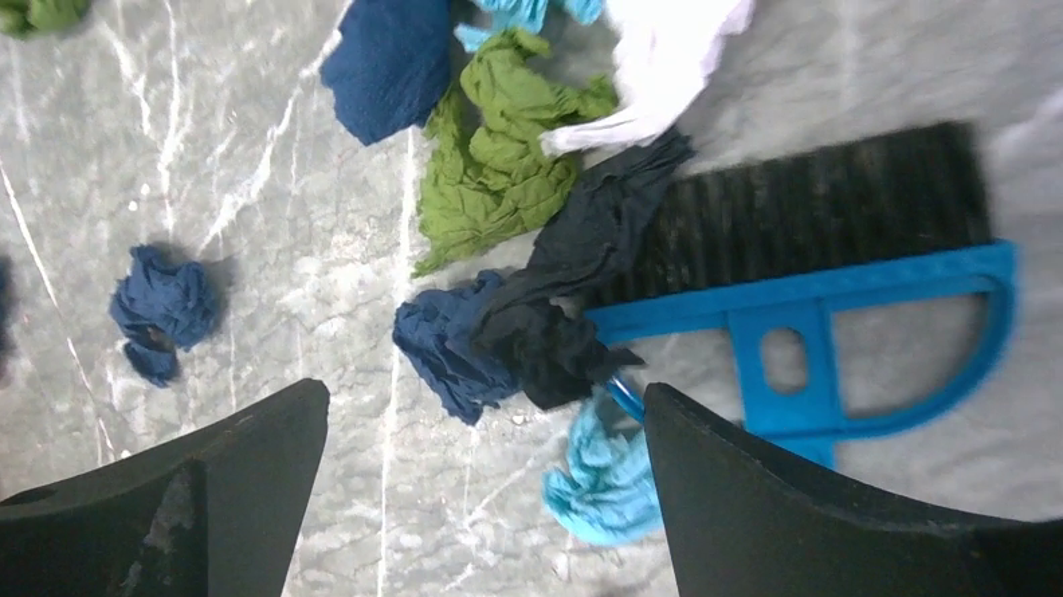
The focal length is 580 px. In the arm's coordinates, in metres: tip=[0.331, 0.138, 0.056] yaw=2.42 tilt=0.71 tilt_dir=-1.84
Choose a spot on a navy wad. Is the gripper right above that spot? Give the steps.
Navy wad: pixel (451, 341)
Spot straight below the gripper: (507, 370)
Offset right in the image ~ -0.020 m
Offset up in the image ~ 0.005 m
Image right, in the arm's axes = (cos(yaw), sin(yaw)) = (cos(2.42), sin(2.42)) = (-0.751, 0.661)
Image up, in the arm's axes = (-sin(yaw), cos(yaw)) = (-0.661, -0.751)
Move = offset right * image right + offset up * image up = -0.020 * (-0.751, 0.661) + 0.005 * (-0.661, -0.751) = (0.012, -0.017) m
New position = tip + move = (0.331, 0.138) + (0.012, -0.017) = (0.343, 0.121) m
Length of the move = sqrt(0.012**2 + (-0.017)**2) = 0.021 m
Lined up (within 0.02 m)? 0.021 >= 0.02, so no
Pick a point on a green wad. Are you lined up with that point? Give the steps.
Green wad: pixel (502, 148)
Spot straight below the gripper: (507, 370)
Offset right in the image ~ -0.005 m
Offset up in the image ~ 0.061 m
Image right, in the arm's axes = (cos(yaw), sin(yaw)) = (cos(2.42), sin(2.42)) = (-0.751, 0.661)
Image up, in the arm's axes = (-sin(yaw), cos(yaw)) = (-0.661, -0.751)
Move = offset right * image right + offset up * image up = -0.005 * (-0.751, 0.661) + 0.061 * (-0.661, -0.751) = (-0.037, -0.049) m
New position = tip + move = (0.331, 0.138) + (-0.037, -0.049) = (0.294, 0.089) m
Length of the move = sqrt((-0.037)**2 + (-0.049)**2) = 0.061 m
Lined up (within 0.02 m)? 0.061 >= 0.02, so no
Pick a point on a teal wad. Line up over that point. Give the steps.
Teal wad: pixel (603, 484)
Spot straight below the gripper: (507, 370)
Offset right in the image ~ 0.027 m
Offset up in the image ~ -0.036 m
Image right, in the arm's axes = (cos(yaw), sin(yaw)) = (cos(2.42), sin(2.42)) = (-0.751, 0.661)
Image up, in the arm's axes = (-sin(yaw), cos(yaw)) = (-0.661, -0.751)
Move = offset right * image right + offset up * image up = 0.027 * (-0.751, 0.661) + (-0.036) * (-0.661, -0.751) = (0.004, 0.045) m
New position = tip + move = (0.331, 0.138) + (0.004, 0.045) = (0.335, 0.183) m
Length of the move = sqrt(0.004**2 + 0.045**2) = 0.045 m
Lined up before the move (within 0.02 m)? 0.045 >= 0.02, so no
